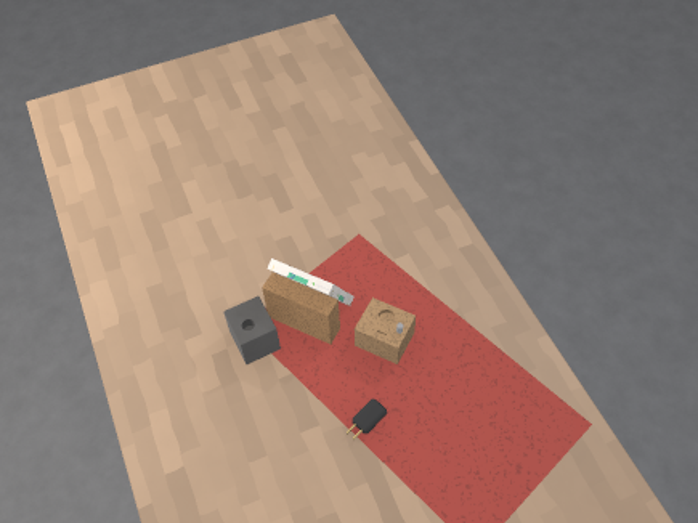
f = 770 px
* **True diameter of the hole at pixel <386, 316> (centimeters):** 2.5
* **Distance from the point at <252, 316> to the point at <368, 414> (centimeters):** 22.6
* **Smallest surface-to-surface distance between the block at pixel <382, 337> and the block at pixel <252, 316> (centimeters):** 11.5
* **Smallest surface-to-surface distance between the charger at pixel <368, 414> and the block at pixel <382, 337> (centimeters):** 7.1
